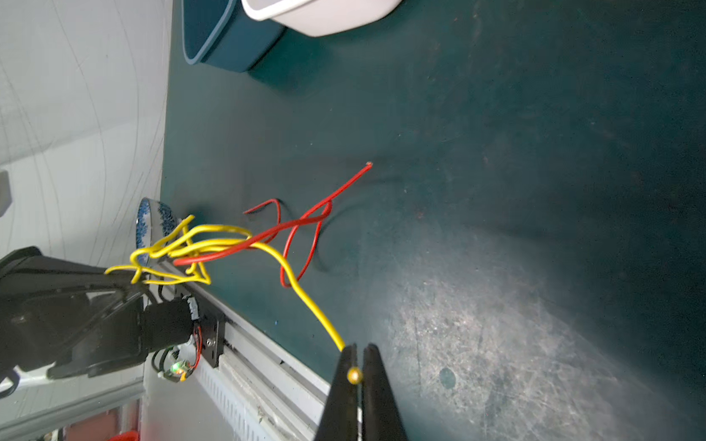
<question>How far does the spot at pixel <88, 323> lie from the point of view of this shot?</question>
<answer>I'd estimate 9.1 inches.</answer>
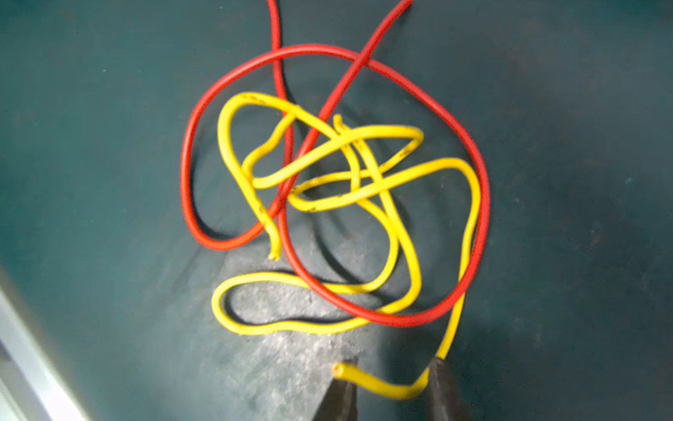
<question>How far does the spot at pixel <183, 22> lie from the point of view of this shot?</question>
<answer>I'd estimate 6.2 inches.</answer>
